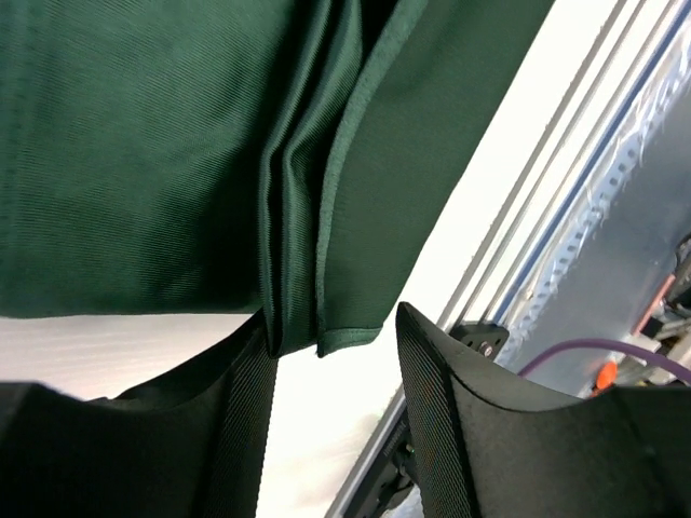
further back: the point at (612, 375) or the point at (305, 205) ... The point at (612, 375)
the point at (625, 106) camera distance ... 266 mm
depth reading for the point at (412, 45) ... 134 mm
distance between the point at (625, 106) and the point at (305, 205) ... 249 mm
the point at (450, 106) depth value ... 156 mm
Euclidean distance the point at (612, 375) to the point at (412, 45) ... 667 mm
